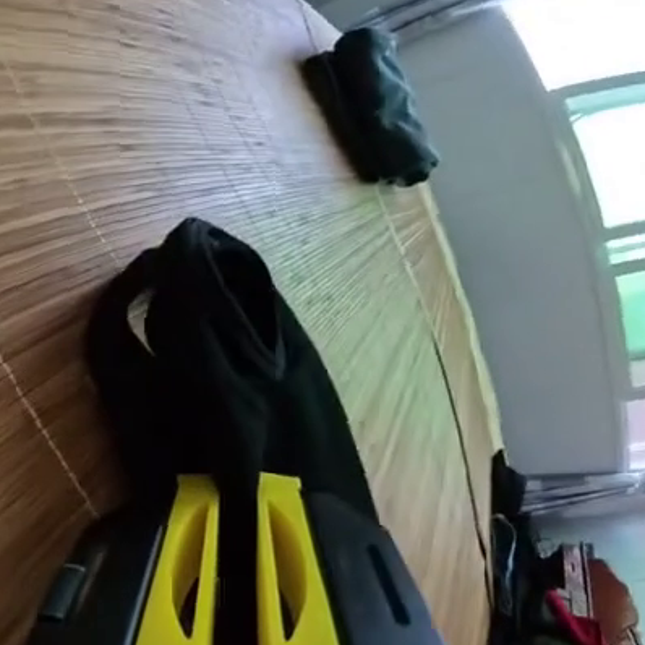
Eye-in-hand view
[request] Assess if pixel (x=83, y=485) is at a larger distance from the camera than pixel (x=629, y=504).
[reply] no
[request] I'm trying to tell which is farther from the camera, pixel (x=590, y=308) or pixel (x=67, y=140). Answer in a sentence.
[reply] Pixel (x=590, y=308) sits farther back.
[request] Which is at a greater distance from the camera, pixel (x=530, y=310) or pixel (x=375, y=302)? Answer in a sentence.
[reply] Pixel (x=530, y=310) is more distant.
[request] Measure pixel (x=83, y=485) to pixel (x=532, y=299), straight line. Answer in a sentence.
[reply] The distance is about 2.41 m.
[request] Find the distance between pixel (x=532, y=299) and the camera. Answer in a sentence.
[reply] I'd estimate 2.26 m.
